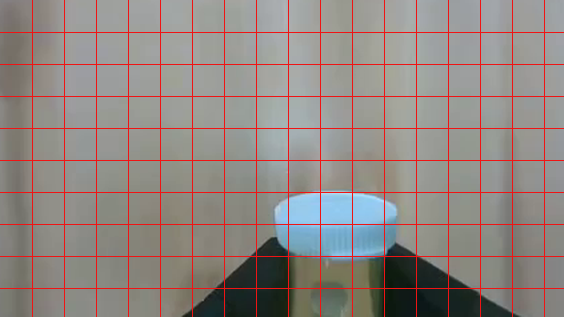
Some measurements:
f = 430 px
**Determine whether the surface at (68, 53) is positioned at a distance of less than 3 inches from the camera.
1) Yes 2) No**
2

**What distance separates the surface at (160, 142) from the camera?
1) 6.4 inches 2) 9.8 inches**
1

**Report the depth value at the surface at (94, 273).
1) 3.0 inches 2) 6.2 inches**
2

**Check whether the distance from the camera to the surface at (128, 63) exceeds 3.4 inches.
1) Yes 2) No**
1

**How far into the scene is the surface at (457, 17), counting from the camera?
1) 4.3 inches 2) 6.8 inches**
2

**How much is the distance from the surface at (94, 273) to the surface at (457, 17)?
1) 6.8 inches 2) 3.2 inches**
1

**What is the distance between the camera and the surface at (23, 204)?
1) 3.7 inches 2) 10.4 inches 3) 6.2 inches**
3

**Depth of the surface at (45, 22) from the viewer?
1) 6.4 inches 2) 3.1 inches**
1

